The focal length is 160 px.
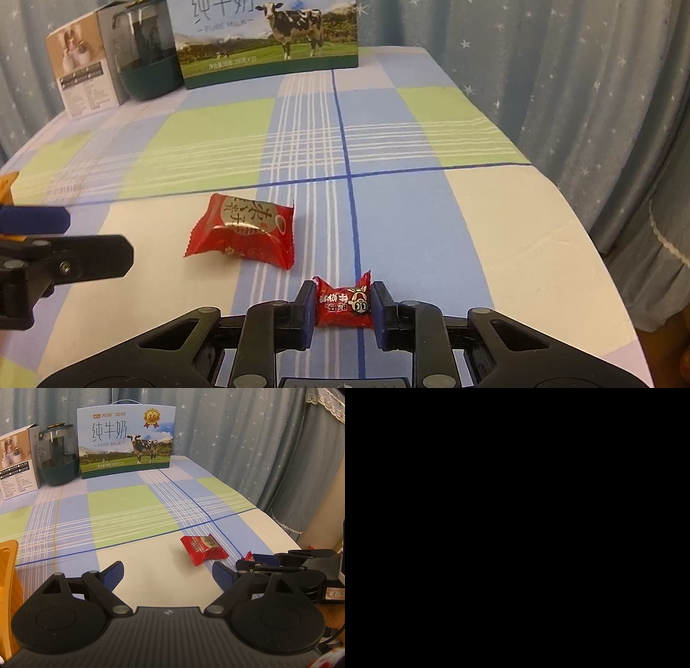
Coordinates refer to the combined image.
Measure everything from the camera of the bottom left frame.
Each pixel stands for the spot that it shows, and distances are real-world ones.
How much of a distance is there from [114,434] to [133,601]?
39.3cm

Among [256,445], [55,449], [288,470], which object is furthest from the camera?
[288,470]

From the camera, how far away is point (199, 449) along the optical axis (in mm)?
729

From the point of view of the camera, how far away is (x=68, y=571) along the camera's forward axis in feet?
0.625

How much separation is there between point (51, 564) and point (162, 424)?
436 mm

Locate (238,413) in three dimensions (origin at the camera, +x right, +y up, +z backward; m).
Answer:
(0.396, 0.632, -0.697)

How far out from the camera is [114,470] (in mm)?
425

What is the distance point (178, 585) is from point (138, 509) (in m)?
0.174

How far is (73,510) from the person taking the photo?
288 mm

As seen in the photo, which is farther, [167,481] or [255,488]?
[255,488]

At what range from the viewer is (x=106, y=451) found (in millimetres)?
380

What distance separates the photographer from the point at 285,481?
0.983 m

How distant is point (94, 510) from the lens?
0.298 m

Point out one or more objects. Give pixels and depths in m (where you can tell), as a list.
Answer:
- dark green jar (57, 456): 0.317 m
- white box (17, 461)
- candy (248, 555): 0.232 m
- pure milk carton (126, 440): 0.387 m
- orange tray (7, 570)

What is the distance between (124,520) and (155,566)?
113 mm

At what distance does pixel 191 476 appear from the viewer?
0.472 meters

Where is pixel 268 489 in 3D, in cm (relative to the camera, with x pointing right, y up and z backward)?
(82.8, 29.1, -113.1)

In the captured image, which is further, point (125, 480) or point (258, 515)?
point (125, 480)
